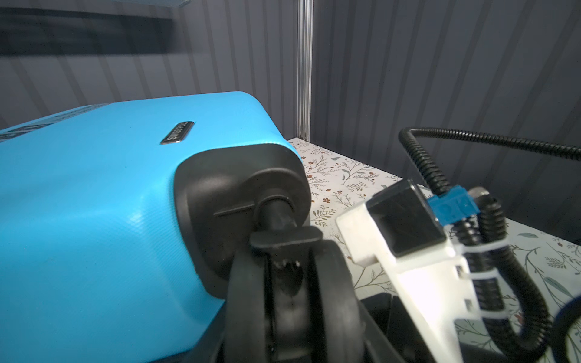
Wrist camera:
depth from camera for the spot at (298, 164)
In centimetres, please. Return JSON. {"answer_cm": 10.3}
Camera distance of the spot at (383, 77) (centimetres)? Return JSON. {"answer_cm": 53.5}
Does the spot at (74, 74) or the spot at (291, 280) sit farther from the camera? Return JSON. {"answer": "spot at (74, 74)"}
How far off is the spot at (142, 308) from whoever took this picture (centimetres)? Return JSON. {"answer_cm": 9.4}
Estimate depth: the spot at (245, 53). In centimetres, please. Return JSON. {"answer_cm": 57.5}
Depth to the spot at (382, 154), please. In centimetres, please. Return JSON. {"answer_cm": 61.4}
